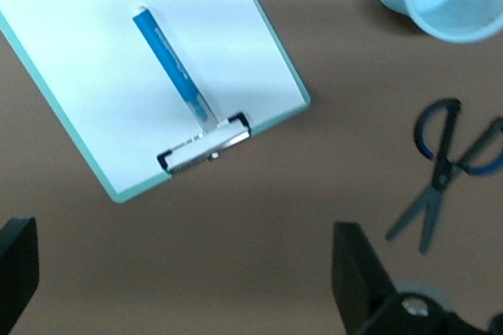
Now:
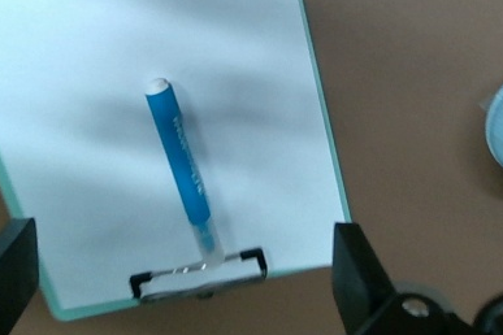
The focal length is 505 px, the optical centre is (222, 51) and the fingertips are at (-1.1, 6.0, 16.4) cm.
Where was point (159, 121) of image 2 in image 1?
[145, 33]
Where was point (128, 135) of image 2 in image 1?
[130, 53]
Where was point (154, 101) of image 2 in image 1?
[138, 21]
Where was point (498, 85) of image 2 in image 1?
out of view
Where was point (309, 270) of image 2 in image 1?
[281, 119]
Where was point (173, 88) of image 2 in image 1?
[149, 10]
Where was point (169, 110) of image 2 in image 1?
[150, 24]
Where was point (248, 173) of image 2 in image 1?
[217, 56]
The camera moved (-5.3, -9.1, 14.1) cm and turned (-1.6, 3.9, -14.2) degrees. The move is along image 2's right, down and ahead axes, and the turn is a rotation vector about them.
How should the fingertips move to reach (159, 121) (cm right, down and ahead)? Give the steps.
Same point in image 1: (145, 33)
Lens distortion: small
Without the rotation = (145, 33) rotated by (1.6, -3.9, 14.2) degrees = (118, -4)
Parallax in y = -4 - 121 = -125 px
Pixels from centre = -4 - 51 = -55 px
Depth = (focal length * move down - pixels from centre * move ahead) / parallax = (505 * (-9.1) - (-55) * 14.1) / (-125) = (-4595.5 - (-775.5)) / (-125) = -3820 / (-125) = 30.6 cm
Right of the camera = (x - centre x) * depth / focal length = (159 - 222) * 30.6 / 505 = -3.8 cm
Down from the camera = (y - centre y) * depth / focal length = (121 - 51) * 30.6 / 505 = 4.2 cm
From the fingertips = (right, down, depth) - fingertips = (-3.8, 4.2, 30.6) - (-1.1, 6.0, 16.4) = (-2.7, -1.8, 14.2) cm
Between the fingers? no
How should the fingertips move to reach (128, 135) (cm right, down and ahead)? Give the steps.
Same point in image 1: (130, 53)
Lens distortion: small
Without the rotation = (130, 53) rotated by (1.6, -3.9, 14.2) degrees = (98, 12)
Parallax in y = 12 - 135 = -123 px
Pixels from centre = 12 - 51 = -39 px
Depth = (focal length * move down - pixels from centre * move ahead) / parallax = (505 * (-9.1) - (-39) * 14.1) / (-123) = (-4595.5 - (-549.9)) / (-123) = -4045.6 / (-123) = 32.9 cm
Right of the camera = (x - centre x) * depth / focal length = (128 - 222) * 32.9 / 505 = -6.1 cm
Down from the camera = (y - centre y) * depth / focal length = (135 - 51) * 32.9 / 505 = 5.5 cm
From the fingertips = (right, down, depth) - fingertips = (-6.1, 5.5, 32.9) - (-1.1, 6.0, 16.4) = (-5.0, -0.5, 16.5) cm
Between the fingers? no
